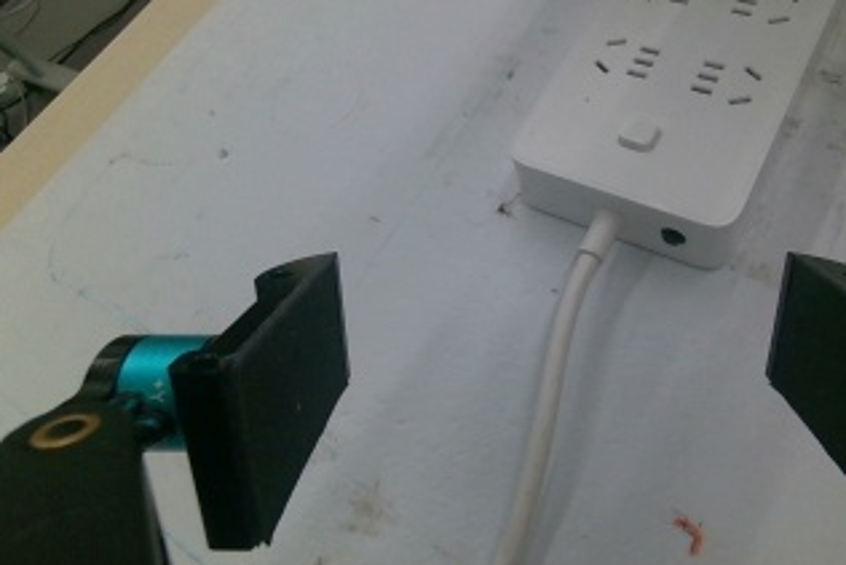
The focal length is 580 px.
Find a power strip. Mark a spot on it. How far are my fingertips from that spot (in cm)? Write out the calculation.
Where the fingertips would meet: pixel (555, 319), depth ≈ 11.4 cm
Power strip: pixel (649, 132), depth ≈ 20.6 cm
Forward = object depth - fingertip depth = 20.6 - 11.4 = 9.2 cm
Right of the fingertips ≈ 4.1 cm
Down from the fingertips ≈ -6.0 cm
Straight-line distance = sqrt(forward^2 + right^2 + down^2) = sqrt(9.2^2 + 4.1^2 + (-6.0)^2) = 11.7 cm
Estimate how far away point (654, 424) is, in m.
0.190
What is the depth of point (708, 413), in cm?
18.8
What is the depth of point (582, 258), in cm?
20.8
